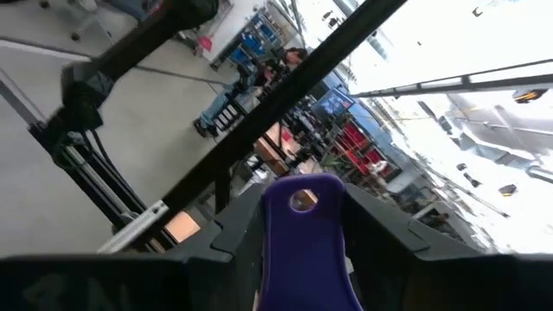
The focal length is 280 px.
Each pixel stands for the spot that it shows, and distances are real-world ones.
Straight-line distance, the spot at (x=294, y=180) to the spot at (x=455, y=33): 2.83 metres.
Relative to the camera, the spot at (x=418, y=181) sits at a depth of 3.51 metres.
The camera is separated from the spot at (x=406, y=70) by 3.10 metres.
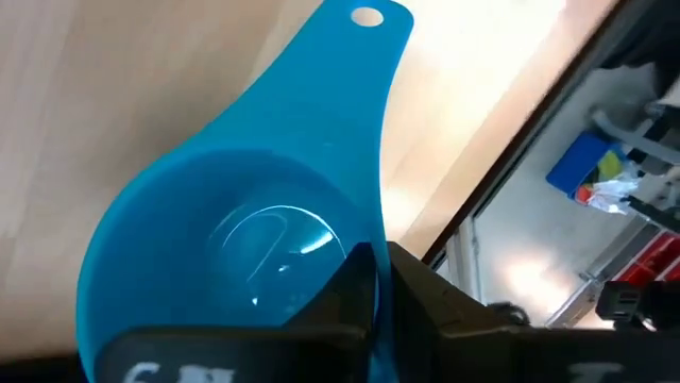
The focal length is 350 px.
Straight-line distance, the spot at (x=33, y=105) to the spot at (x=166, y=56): 0.04 metres.
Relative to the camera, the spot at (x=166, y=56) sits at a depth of 0.10 metres.
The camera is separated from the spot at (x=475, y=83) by 0.18 metres.
